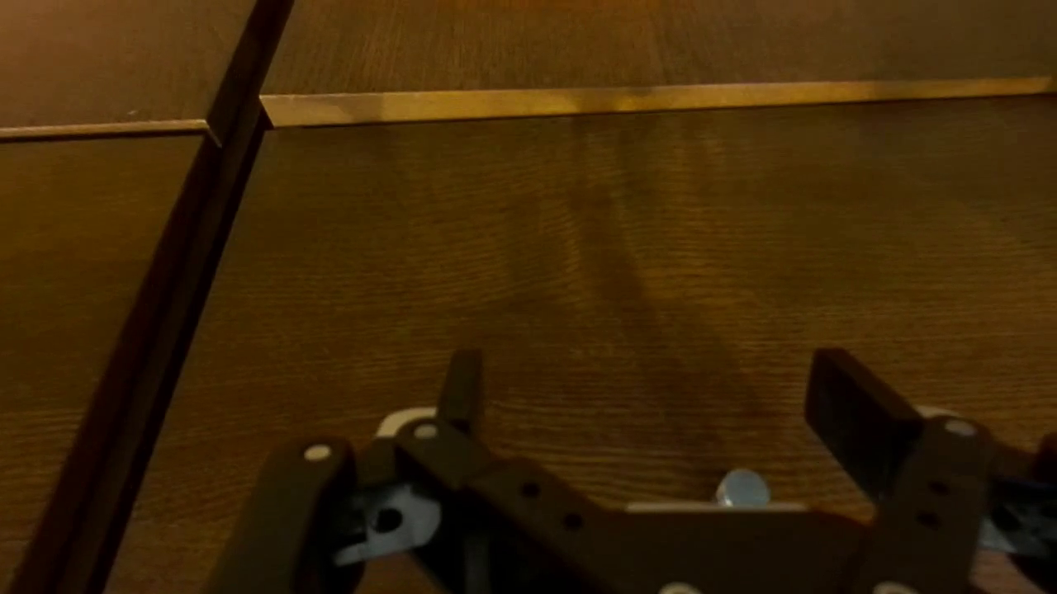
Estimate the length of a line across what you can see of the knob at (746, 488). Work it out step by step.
True size ≈ 1.4 cm
Edge pixels: (717, 488), (770, 488)
Apparent size = 770 − 717 = 53 px
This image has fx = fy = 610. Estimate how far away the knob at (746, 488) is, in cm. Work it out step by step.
Depth = focal length × true size ÷ apparent size = 610 × 1.4 ÷ 53 = 16.1 cm
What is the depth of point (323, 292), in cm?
21.5
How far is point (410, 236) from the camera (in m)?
0.23
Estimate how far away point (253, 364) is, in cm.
20.0
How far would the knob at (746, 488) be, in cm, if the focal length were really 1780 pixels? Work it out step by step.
Depth = focal length × true size ÷ apparent size = 1780 × 1.4 ÷ 53 = 47.0 cm
